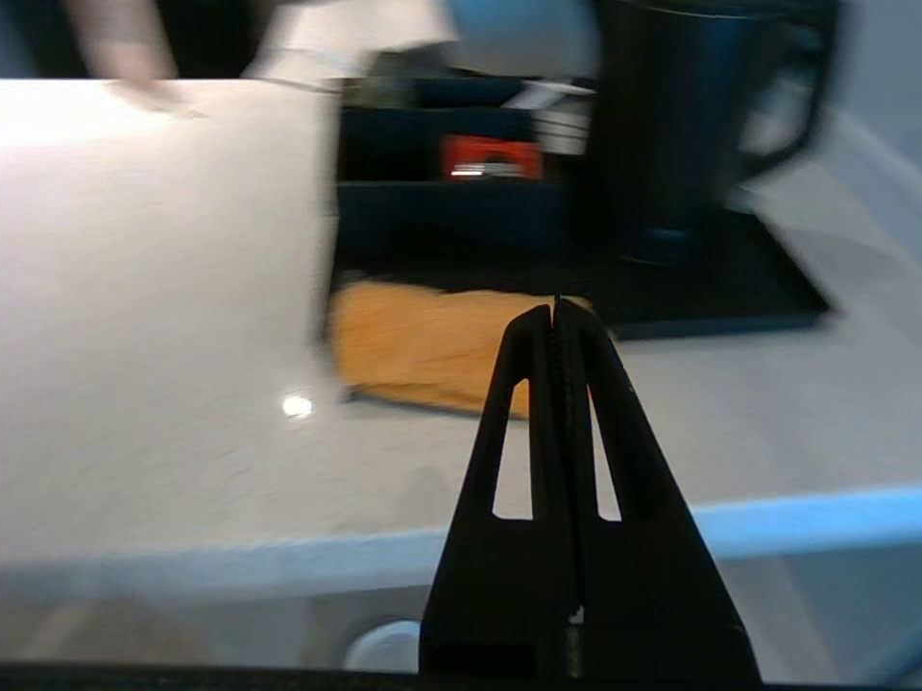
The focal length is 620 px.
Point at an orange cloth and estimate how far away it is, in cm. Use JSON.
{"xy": [417, 334], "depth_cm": 34.8}
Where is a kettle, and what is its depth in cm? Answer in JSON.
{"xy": [694, 59], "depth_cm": 35.1}
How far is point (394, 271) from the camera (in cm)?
42.6
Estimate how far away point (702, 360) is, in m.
0.39
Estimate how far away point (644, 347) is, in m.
0.40
